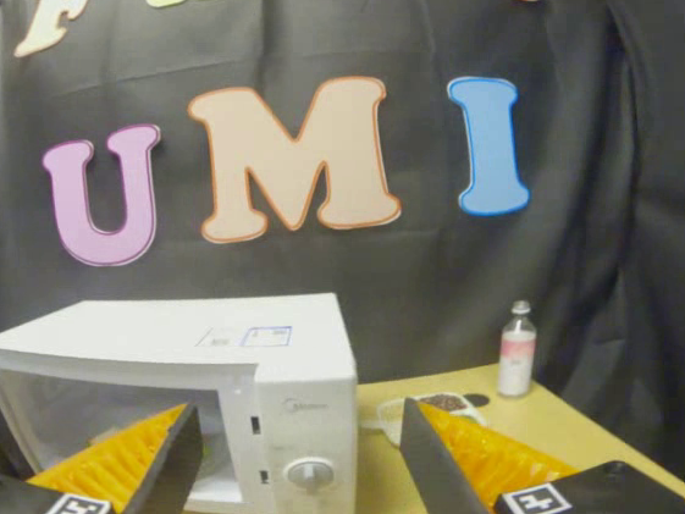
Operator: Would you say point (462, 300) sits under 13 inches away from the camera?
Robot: no
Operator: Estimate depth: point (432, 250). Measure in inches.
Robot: I'd estimate 29.2 inches.
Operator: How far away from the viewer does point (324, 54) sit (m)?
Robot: Close to 0.684 meters.
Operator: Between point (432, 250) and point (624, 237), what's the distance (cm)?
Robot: My estimate is 52.2 centimeters.
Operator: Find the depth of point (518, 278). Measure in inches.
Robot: Around 30.0 inches.
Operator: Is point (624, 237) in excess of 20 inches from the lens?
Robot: yes
